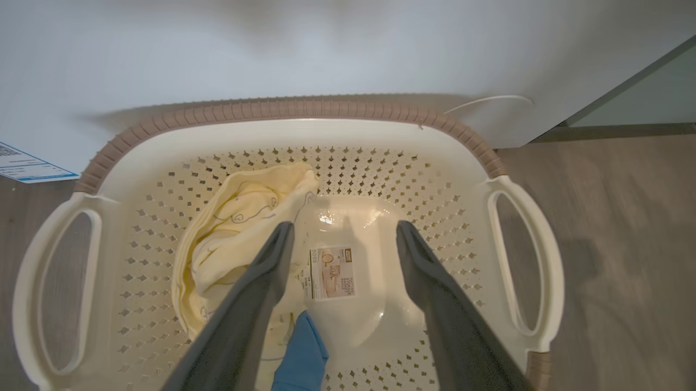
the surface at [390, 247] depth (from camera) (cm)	31
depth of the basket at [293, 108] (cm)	20
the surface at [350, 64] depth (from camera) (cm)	16
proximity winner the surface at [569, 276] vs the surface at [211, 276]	surface at [211, 276]
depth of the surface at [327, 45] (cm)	15
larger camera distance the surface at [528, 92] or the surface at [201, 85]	surface at [528, 92]
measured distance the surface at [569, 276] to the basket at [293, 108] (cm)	39
